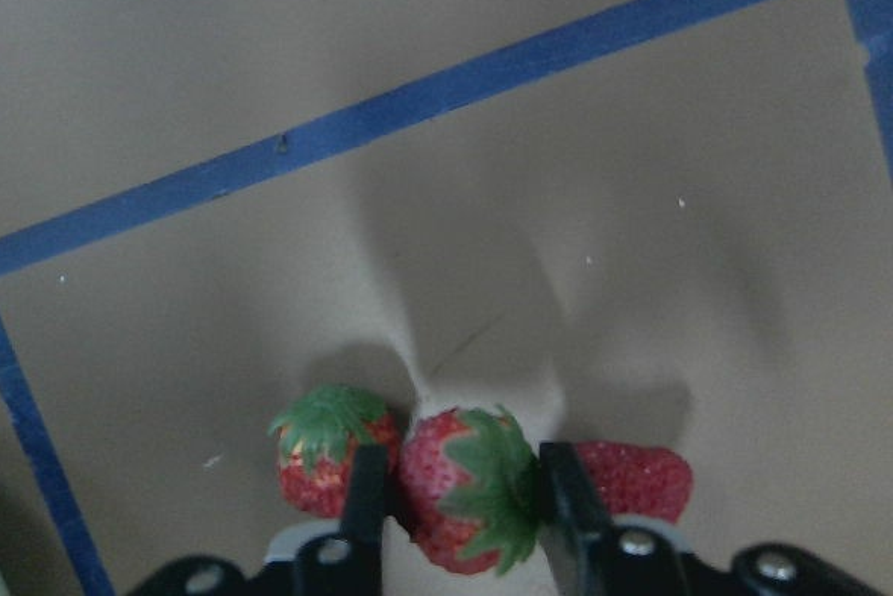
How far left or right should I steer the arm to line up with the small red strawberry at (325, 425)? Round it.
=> 3cm left.
